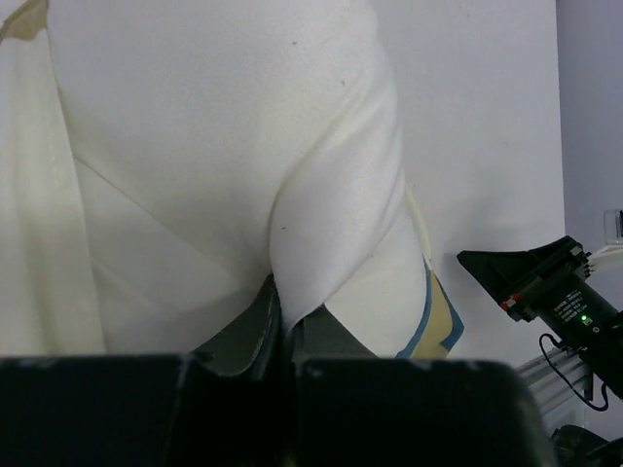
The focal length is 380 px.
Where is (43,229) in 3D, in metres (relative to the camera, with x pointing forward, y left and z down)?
(0.173, 0.119, -0.005)

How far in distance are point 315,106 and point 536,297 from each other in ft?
1.150

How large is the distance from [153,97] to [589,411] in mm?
922

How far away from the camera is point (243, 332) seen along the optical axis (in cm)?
9.0

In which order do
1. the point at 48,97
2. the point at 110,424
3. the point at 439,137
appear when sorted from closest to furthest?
the point at 110,424
the point at 48,97
the point at 439,137

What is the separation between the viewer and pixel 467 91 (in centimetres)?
52.7

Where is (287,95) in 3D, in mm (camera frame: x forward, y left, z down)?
(141, 7, -53)

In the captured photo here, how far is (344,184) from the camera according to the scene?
13.8cm

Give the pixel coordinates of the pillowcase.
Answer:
(440,321)

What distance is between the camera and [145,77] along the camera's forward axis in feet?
0.505

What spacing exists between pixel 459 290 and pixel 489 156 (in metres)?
0.204

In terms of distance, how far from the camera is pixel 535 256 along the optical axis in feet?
1.328

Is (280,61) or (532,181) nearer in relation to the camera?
(280,61)

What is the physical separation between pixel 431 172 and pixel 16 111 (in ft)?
1.401

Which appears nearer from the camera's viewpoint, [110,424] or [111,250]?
[110,424]

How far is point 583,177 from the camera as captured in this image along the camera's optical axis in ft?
2.287

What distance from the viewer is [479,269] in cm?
44.5

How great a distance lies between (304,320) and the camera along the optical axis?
97 millimetres
